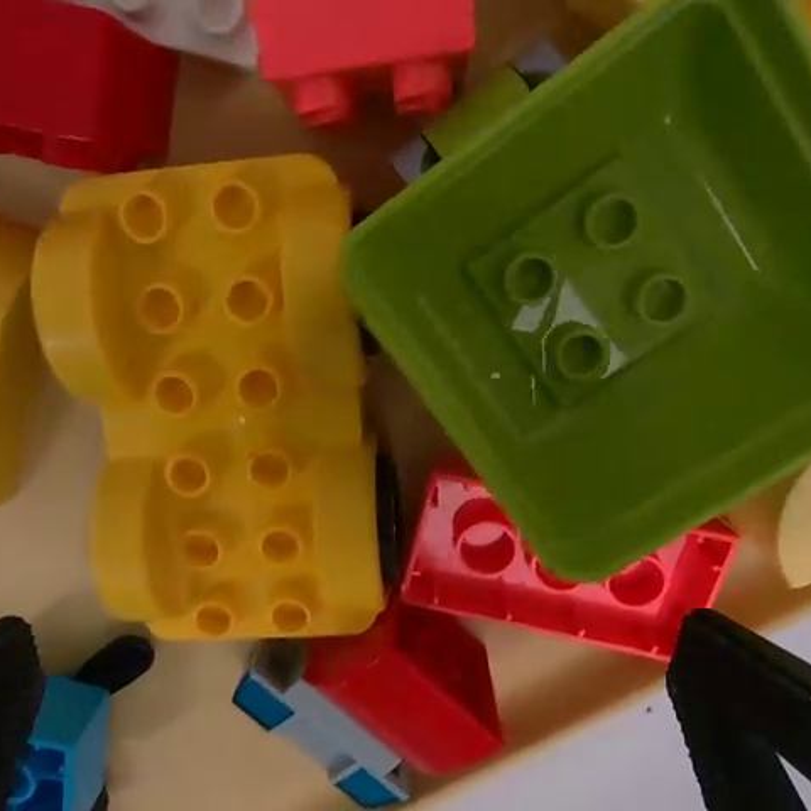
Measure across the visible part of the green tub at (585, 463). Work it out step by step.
Real span ≈ 6.5 cm
Edges: (534, 92), (776, 478)
Span in pixels = sqrt((776 - 534)^2 + (478 - 92)^2) = 456 px
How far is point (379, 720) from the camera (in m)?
0.141
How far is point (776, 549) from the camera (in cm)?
11.6
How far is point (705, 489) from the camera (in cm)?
9.9
